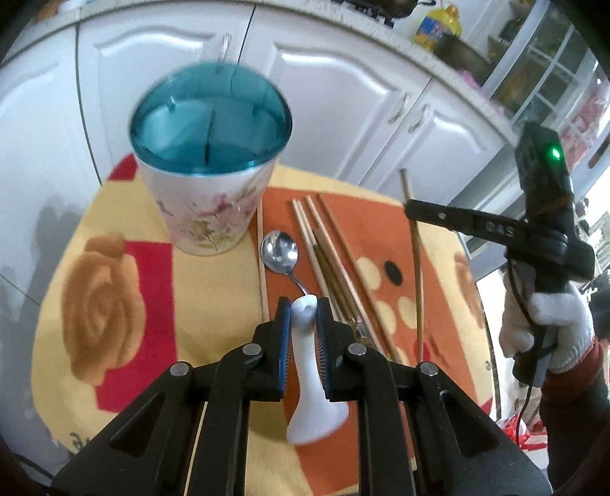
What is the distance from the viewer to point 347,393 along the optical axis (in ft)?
0.21

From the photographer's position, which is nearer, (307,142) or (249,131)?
(249,131)

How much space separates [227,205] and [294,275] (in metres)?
0.11

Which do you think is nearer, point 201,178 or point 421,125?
point 201,178

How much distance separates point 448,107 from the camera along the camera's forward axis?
469mm

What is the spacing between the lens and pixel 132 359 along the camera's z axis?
0.14m

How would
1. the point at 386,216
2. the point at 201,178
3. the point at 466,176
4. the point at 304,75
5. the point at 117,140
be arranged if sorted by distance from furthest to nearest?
the point at 466,176 → the point at 117,140 → the point at 304,75 → the point at 386,216 → the point at 201,178

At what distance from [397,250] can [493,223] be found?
0.624 ft

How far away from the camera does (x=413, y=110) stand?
1.610 feet

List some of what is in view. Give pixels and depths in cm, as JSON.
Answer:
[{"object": "white ceramic spoon", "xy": [310, 365], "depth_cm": 12.3}, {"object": "steel spoon", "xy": [279, 252], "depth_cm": 21.8}]

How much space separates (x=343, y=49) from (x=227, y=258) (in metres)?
0.48

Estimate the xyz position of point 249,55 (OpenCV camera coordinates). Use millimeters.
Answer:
(-110, -409, 360)

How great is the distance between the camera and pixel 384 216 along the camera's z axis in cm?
32.9

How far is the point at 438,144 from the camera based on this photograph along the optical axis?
58.7 cm

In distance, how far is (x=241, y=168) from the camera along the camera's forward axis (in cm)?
12.7

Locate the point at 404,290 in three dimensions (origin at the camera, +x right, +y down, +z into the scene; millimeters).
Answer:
(127, 50, 269)

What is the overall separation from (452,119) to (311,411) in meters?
0.75

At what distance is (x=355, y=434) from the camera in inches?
6.36
